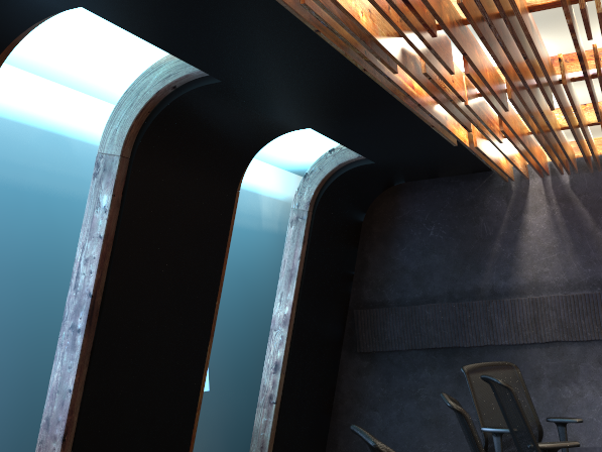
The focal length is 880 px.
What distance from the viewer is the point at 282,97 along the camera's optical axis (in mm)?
5781

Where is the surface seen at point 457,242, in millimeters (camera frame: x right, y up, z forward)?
(1651, -161, 9600)

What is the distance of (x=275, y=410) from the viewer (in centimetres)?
844

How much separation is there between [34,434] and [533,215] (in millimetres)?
5464

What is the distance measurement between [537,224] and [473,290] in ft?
3.12

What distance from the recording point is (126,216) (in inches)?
217

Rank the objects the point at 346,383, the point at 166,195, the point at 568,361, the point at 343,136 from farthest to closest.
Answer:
the point at 346,383 > the point at 568,361 > the point at 343,136 > the point at 166,195

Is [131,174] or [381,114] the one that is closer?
[131,174]

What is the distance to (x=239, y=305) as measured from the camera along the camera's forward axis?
31.5ft

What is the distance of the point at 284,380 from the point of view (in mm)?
8529

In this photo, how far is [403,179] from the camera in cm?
960

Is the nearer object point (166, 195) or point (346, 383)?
point (166, 195)

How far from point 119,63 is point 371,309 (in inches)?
178

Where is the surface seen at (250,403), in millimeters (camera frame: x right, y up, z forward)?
(-539, -1836, 9624)

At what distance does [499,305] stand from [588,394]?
115 centimetres

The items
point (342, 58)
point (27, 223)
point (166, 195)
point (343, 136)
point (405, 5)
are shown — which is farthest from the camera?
point (343, 136)

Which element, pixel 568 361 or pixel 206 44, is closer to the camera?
pixel 206 44

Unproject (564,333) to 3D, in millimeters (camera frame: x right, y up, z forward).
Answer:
(2592, -1035, 9138)

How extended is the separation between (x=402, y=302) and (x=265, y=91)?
4.67 metres

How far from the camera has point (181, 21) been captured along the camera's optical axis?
422 centimetres

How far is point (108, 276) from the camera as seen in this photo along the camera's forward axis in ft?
17.9

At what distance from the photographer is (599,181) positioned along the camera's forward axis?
9139 mm

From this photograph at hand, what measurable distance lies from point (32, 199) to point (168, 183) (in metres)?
1.19
